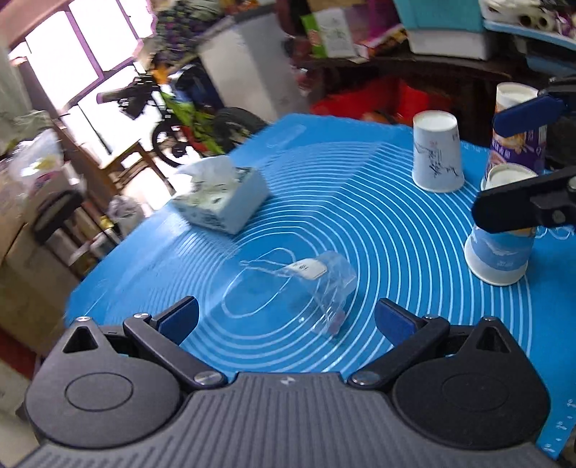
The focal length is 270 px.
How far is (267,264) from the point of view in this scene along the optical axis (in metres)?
0.30

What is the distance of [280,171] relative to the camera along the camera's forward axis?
0.43 m

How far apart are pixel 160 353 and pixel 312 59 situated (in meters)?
1.28

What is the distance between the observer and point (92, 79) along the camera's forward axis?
6.091 feet

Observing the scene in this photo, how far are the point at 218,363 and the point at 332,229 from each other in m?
0.19

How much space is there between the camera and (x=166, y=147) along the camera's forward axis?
1.50 m

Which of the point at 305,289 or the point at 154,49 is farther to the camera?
the point at 154,49

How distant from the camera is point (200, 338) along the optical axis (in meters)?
0.26

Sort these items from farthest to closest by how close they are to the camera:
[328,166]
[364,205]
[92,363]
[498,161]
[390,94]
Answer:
1. [390,94]
2. [328,166]
3. [364,205]
4. [498,161]
5. [92,363]

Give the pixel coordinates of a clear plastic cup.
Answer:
(298, 292)

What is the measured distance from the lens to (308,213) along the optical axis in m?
0.33

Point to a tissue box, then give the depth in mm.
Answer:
(223, 200), 333 mm

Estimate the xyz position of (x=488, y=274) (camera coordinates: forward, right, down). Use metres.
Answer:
(0.182, 0.171, 0.033)

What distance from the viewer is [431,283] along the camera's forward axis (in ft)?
0.70

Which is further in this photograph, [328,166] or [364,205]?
[328,166]

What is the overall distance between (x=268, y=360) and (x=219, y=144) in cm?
85.8

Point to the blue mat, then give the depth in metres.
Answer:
(378, 201), 0.306 metres

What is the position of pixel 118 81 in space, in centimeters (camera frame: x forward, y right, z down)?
(205.8, -177.1, -161.2)

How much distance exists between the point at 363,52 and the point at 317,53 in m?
0.27

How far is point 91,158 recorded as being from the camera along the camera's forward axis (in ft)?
4.54
